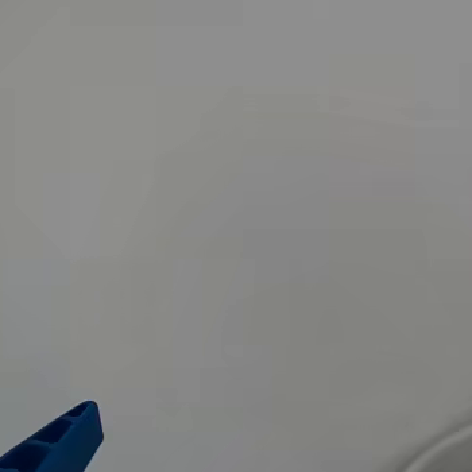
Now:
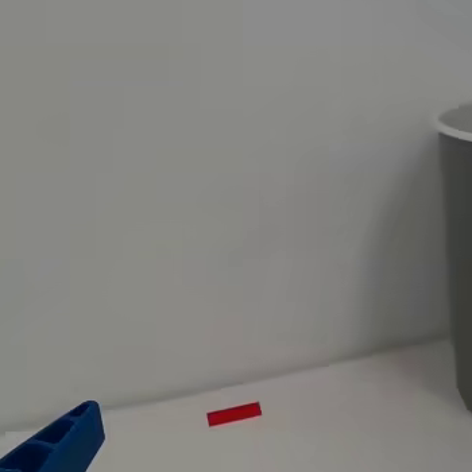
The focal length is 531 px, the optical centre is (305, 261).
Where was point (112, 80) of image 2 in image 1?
out of view
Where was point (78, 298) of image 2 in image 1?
out of view
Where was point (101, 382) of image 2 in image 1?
out of view
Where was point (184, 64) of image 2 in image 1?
out of view
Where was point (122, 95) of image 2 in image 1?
out of view
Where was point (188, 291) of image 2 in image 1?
out of view
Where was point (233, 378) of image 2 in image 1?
out of view
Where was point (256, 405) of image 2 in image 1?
out of view
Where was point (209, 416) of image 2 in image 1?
out of view
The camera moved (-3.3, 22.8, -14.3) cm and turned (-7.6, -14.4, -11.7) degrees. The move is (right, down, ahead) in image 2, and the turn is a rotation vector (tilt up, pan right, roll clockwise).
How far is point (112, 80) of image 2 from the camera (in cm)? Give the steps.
In image 1: out of view, so can't triangulate
Depth: about 36.4 cm
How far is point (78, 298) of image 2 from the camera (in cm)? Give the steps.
In image 1: out of view, so can't triangulate
Depth: about 41.9 cm
